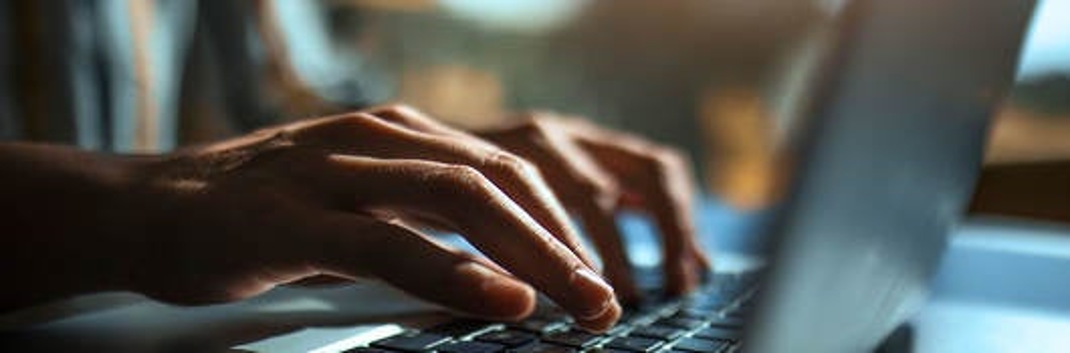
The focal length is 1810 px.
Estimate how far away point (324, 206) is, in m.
0.454
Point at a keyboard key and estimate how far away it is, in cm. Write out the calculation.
Position in the image: (459, 327)
Opposite edges: (424, 331), (491, 323)
Size in the image = sqrt((491 - 424)^2 + (331 - 323)^2) = 67 px
True size: about 1.7 cm
Depth = focal length * true size / size in the image = 1810 * 1.7 / 67 = 45.9 cm
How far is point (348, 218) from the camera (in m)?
0.446
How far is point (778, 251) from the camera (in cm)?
31.8
